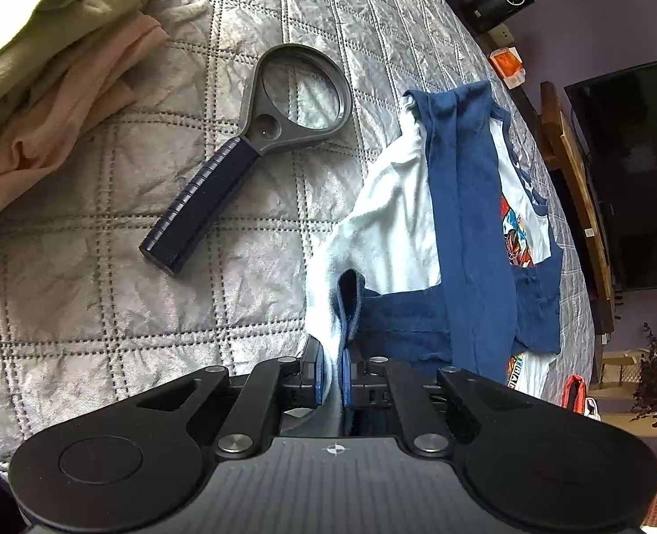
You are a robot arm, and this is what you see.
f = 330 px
Input: Tell which is farther away: the spot at pixel 504,375 or the spot at pixel 590,172.
Output: The spot at pixel 590,172
Input: The spot at pixel 439,384 further away than the spot at pixel 601,264? Yes or no?
Output: No
Input: Camera distance of the spot at pixel 251,279?
Output: About 15.2 centimetres
Input: What's the camera's distance to the spot at pixel 253,21?
Output: About 16.6 centimetres
Input: Need depth of the spot at pixel 571,327 from the camera.
Output: About 50.7 centimetres
